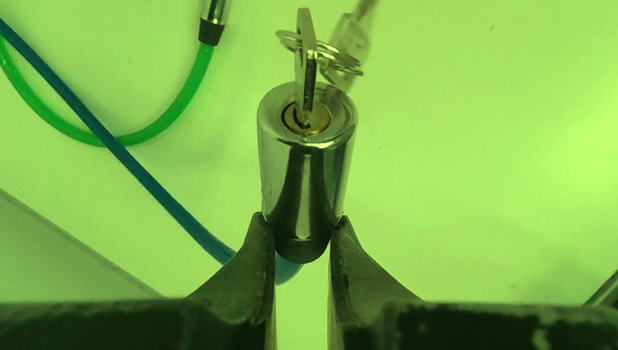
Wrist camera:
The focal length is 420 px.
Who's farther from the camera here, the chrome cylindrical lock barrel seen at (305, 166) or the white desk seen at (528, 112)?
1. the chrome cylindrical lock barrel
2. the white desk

2

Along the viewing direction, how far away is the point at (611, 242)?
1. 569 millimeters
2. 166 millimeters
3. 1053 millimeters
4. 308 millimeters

4

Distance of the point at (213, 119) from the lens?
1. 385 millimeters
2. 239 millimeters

1

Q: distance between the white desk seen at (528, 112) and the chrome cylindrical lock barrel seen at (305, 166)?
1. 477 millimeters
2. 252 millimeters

2

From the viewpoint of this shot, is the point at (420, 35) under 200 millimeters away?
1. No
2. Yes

1

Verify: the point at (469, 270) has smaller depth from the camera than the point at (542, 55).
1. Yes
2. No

2

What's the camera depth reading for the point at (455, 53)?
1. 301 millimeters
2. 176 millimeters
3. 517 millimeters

1

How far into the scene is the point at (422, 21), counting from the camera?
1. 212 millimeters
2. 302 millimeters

2

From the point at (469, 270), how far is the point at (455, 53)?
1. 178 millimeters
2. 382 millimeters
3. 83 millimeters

1

